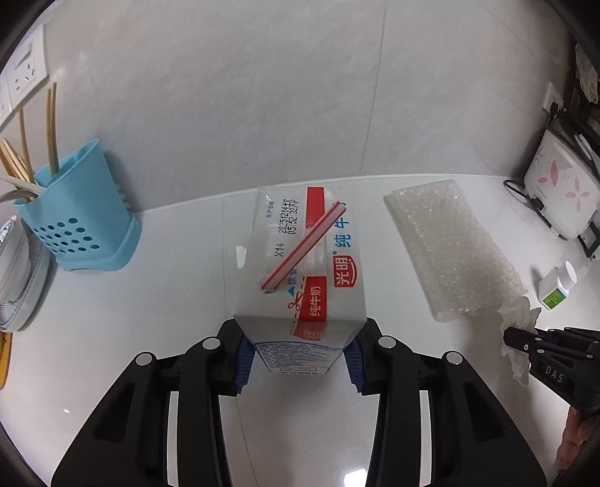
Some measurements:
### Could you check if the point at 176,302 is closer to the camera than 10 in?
yes

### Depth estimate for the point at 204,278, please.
approx. 8 in

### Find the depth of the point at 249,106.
approx. 8 in

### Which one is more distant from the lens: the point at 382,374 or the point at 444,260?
the point at 444,260

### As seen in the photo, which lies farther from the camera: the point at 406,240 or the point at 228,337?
the point at 406,240

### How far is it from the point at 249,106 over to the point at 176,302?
approx. 8 in

